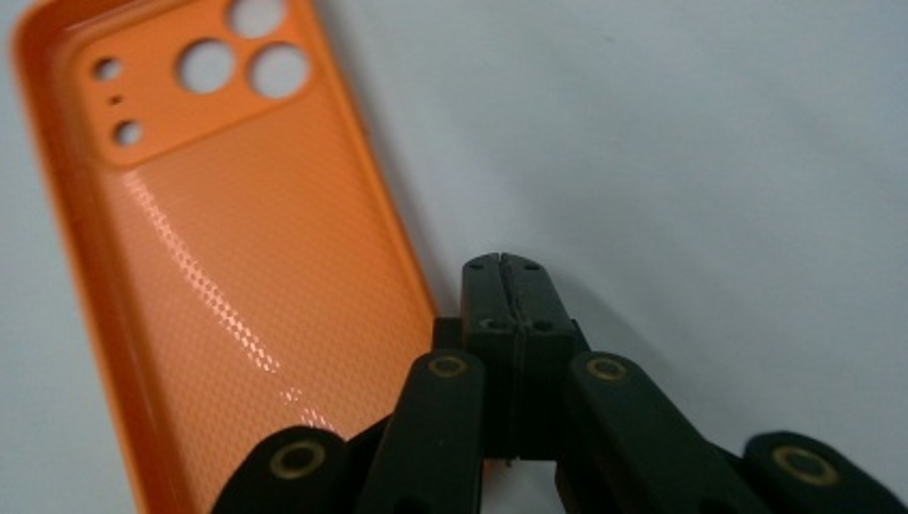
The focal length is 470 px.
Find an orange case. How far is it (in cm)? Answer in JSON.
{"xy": [255, 303], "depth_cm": 10.0}
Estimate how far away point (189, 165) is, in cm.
11.5
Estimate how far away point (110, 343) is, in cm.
9.8
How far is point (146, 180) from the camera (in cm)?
11.0
